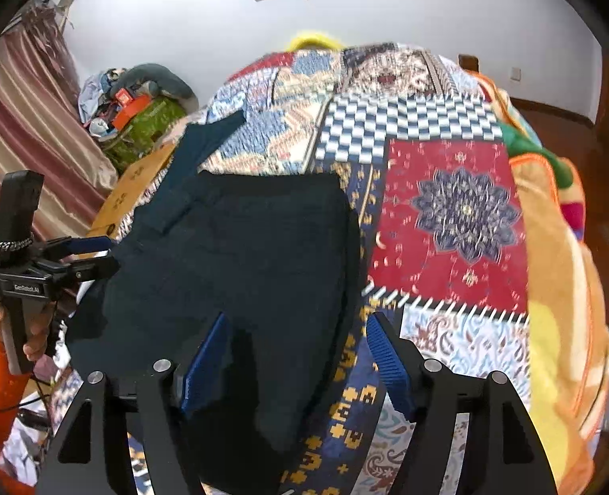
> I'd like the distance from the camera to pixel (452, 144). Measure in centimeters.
About 24.3 centimeters
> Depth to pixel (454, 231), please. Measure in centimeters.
About 20.1 centimeters
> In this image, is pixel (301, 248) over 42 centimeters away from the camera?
No
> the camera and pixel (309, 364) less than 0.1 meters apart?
No
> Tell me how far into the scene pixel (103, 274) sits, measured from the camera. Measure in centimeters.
About 16.5 centimeters
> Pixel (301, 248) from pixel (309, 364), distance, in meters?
About 0.078 meters
